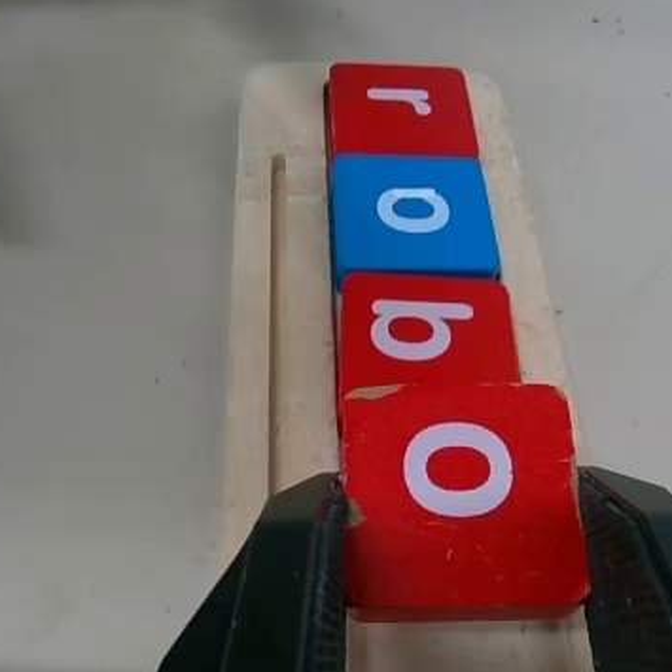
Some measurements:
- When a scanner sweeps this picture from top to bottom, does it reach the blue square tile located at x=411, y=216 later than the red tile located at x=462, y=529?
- No
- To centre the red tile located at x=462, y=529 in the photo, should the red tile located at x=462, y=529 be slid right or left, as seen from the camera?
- Left
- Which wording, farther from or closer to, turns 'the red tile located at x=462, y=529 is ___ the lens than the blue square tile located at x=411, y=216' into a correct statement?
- Closer to
